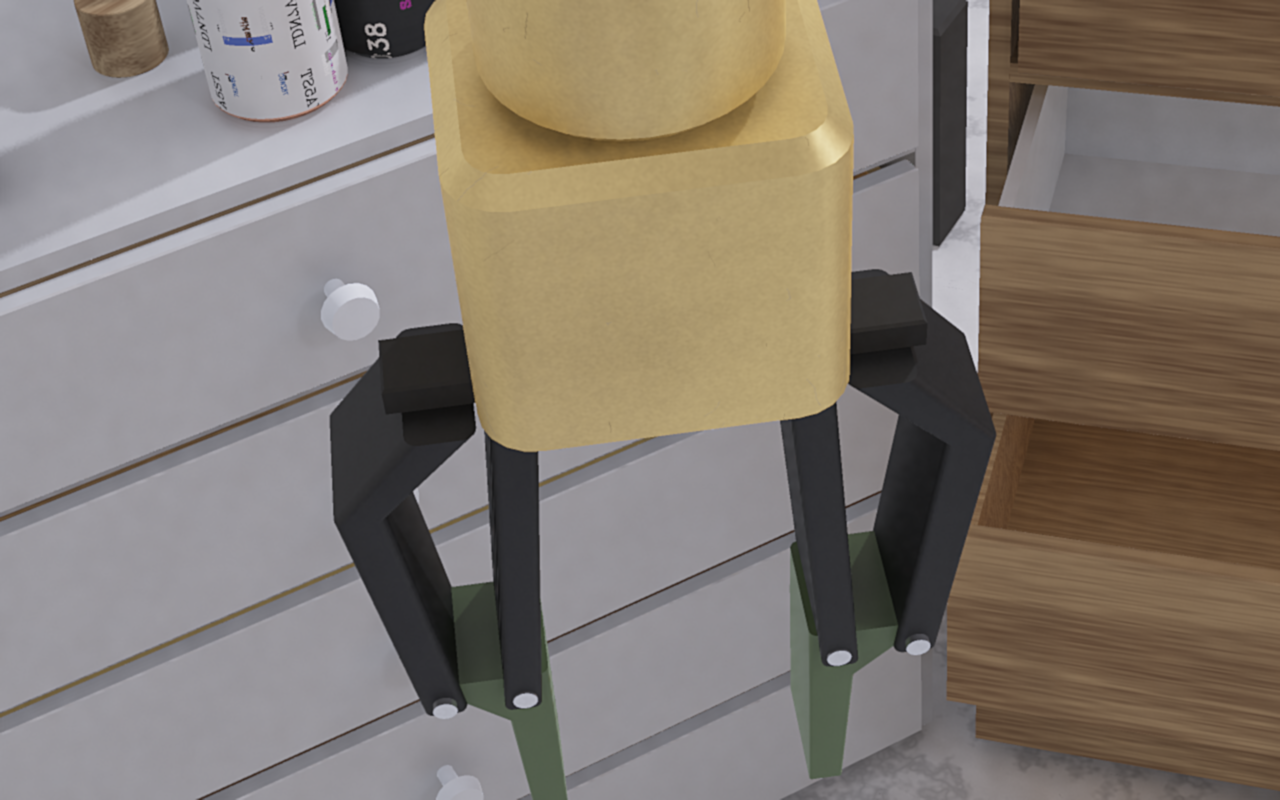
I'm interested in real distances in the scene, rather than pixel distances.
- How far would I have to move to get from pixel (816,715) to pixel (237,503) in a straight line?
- 70.9 cm
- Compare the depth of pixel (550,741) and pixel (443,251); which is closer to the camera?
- pixel (550,741)
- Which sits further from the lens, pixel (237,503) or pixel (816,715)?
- pixel (237,503)
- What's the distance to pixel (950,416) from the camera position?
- 37.3 cm
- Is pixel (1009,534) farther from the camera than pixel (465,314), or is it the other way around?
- pixel (1009,534)
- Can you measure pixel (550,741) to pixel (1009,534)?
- 82.8 cm
